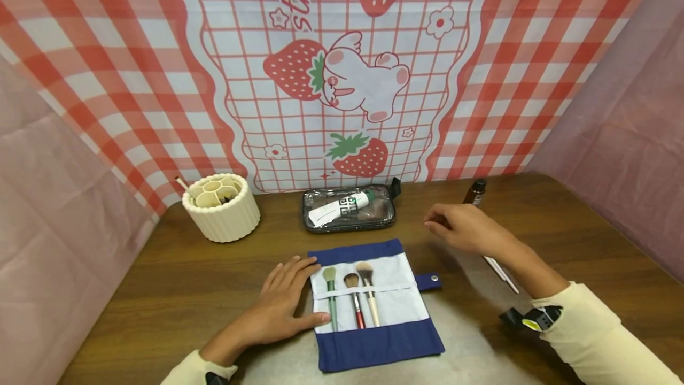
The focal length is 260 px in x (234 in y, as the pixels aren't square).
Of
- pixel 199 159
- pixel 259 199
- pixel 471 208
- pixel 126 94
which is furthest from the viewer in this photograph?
pixel 259 199

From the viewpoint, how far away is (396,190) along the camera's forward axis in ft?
1.951

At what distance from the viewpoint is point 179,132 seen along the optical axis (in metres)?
0.509

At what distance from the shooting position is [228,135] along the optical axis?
20.49 inches

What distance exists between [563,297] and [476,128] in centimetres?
41.6

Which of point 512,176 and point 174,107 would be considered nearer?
point 174,107

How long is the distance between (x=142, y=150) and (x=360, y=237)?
0.491 metres

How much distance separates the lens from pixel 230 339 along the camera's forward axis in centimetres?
33.4

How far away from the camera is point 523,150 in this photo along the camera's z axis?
64.9 cm

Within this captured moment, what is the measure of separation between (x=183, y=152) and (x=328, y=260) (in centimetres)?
39.5

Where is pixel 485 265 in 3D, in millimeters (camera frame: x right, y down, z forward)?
(271, 154, 487)

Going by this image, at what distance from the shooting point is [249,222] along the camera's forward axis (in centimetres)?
54.5

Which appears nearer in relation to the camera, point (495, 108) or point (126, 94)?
point (126, 94)

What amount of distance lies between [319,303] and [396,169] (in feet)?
1.256

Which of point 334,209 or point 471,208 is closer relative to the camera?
point 471,208

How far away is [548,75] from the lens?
20.35 inches

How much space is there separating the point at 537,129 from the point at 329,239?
1.841 feet

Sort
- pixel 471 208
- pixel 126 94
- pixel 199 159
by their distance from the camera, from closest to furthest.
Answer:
pixel 471 208 → pixel 126 94 → pixel 199 159

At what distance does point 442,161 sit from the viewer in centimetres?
66.6

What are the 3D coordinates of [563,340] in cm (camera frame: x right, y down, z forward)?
(26.7, 19.8, 31.0)

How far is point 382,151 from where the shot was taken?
0.586 metres

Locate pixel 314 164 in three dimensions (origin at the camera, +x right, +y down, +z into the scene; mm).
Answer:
(-63, -72, 601)

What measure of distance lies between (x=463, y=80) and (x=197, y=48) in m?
0.465
